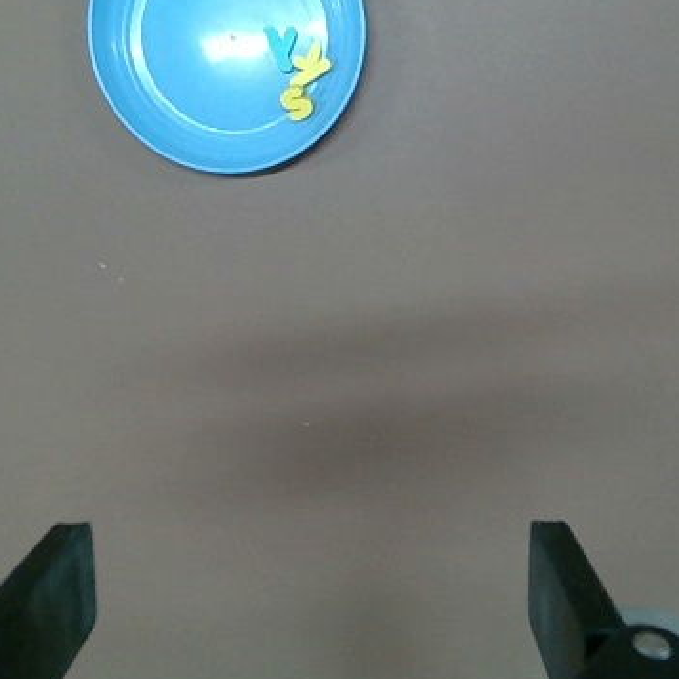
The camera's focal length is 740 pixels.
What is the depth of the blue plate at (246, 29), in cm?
52.9
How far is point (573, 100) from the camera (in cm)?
54.4
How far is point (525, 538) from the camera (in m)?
0.598
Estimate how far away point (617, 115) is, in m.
0.545
